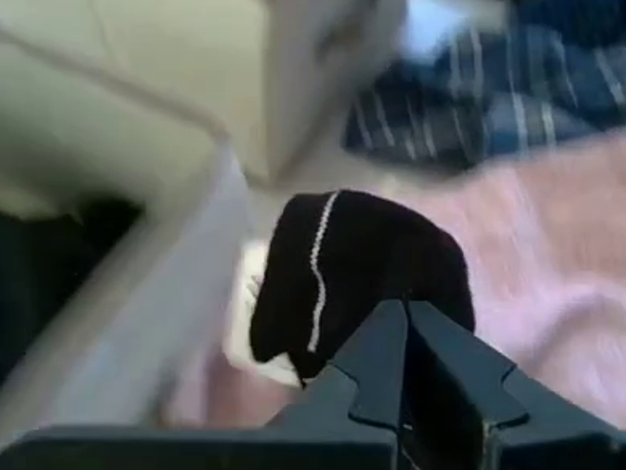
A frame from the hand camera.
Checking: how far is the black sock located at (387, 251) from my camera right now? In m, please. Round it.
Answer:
0.13
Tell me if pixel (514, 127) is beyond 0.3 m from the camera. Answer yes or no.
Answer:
yes
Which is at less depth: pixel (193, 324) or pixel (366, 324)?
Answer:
pixel (366, 324)
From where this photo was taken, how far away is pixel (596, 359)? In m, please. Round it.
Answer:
0.29
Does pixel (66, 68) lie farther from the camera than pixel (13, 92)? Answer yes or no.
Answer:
no
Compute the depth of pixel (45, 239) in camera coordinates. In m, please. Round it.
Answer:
0.30
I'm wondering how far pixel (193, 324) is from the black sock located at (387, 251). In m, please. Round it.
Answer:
0.16
